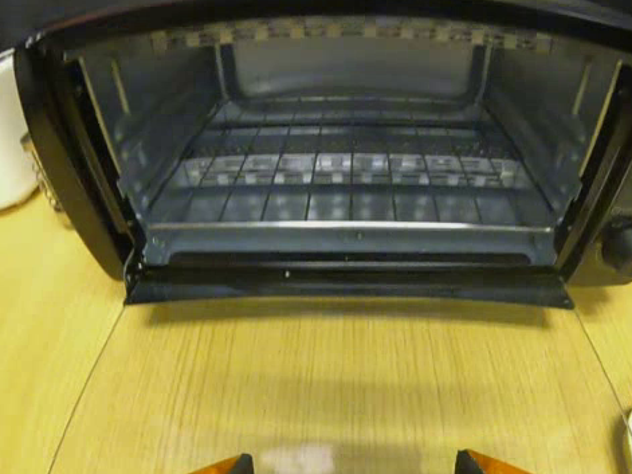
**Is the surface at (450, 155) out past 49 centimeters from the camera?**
nope

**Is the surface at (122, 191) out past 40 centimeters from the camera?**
nope

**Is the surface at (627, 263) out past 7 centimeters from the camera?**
yep

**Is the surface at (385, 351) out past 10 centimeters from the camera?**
yep

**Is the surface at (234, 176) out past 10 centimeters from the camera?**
yep

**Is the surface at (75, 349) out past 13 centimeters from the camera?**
yep

